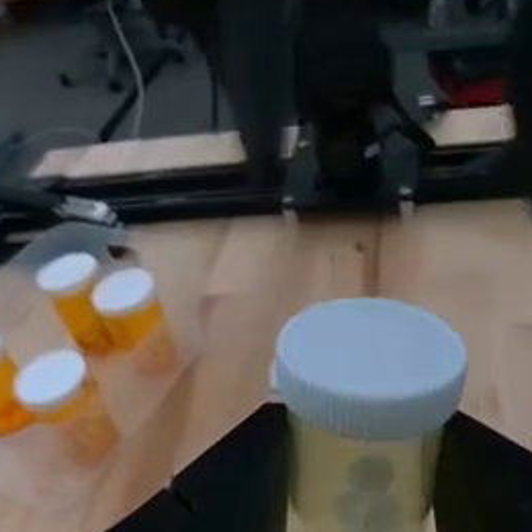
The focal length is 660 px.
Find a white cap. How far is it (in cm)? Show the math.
Pixel: (371, 363)
Opposite edges: (275, 369), (465, 369)
Span in pixels = 465 - 275 = 190 px
Actual span ~ 2.6 cm
Depth = focal length * actual span / span in pixels = 660 * 2.6 / 190 = 9.0 cm
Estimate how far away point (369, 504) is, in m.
0.099
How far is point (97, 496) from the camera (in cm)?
41.8
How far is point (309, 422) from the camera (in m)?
0.091
